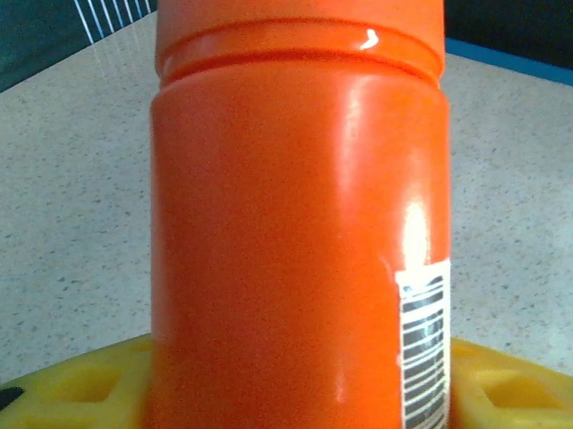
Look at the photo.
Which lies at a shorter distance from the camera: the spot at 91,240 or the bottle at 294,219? bottle at 294,219
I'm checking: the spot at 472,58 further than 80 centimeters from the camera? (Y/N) N.
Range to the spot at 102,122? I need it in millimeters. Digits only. 411
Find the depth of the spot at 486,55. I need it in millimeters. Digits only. 534
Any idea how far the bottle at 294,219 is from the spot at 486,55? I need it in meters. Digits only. 0.605
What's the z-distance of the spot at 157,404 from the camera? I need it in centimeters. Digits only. 6.0
